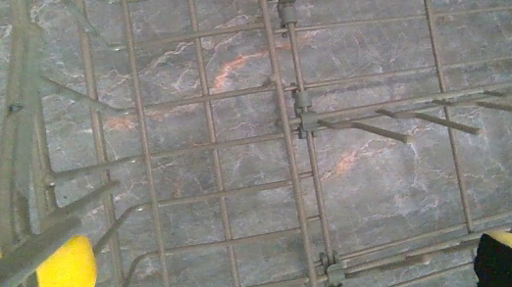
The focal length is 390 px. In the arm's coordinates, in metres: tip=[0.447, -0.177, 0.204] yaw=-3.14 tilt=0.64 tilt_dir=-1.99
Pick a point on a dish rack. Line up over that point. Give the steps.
Dish rack: pixel (204, 242)
Going straight down, the gripper lands at: (211, 192)
Offset right in the image ≈ -0.005 m
Offset up in the image ≈ -0.035 m
Image right, in the arm's axes = (cos(yaw), sin(yaw)) = (cos(-3.14), sin(-3.14)) = (-1.000, -0.002)
Image up, in the arm's axes = (-sin(yaw), cos(yaw)) = (0.002, -1.000)
Move = offset right · image right + offset up · image up = -0.005 · (-1.000, -0.002) + (-0.035) · (0.002, -1.000) = (0.005, 0.035) m
Target = tip + move = (0.447, -0.177) + (0.005, 0.035) = (0.452, -0.142) m
Distance to move = √(0.005² + 0.035²) = 0.035 m
Lined up to begin with (within 0.02 m)? 0.035 ≥ 0.02, so no
